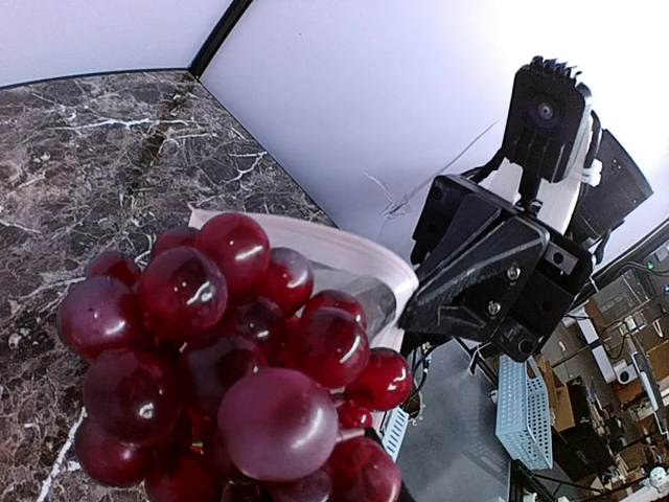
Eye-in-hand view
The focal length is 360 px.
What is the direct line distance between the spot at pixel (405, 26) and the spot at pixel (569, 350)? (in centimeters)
422.3 centimeters
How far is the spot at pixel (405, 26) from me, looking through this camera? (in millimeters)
613 millimeters
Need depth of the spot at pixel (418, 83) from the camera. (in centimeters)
65.3 centimeters
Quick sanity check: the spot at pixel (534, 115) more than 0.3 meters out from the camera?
no
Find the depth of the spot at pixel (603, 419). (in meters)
2.595 meters
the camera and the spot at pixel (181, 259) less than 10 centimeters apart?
yes
